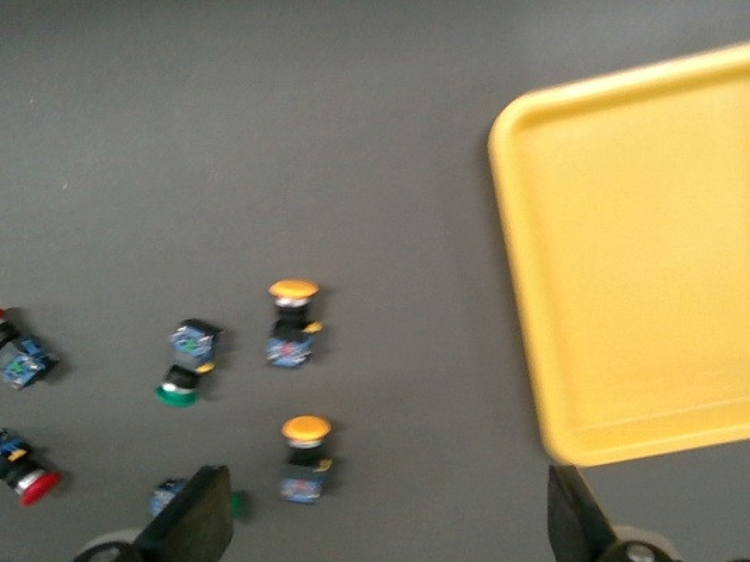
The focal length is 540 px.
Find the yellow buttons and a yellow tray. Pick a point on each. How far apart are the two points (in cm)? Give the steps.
Yellow buttons: at (295, 324), depth ≈ 49.6 cm
Yellow tray: at (677, 250), depth ≈ 48.7 cm
Offset in the image plane ≈ 35.3 cm
Depth offset = 49.6 - 48.7 = 0.9 cm
Total distance = √(offset in the image plane² + depth offset²) = √(35.3² + 0.9²) = 35.3 cm
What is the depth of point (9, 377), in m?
0.523
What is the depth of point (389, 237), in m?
0.503
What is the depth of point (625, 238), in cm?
48.7
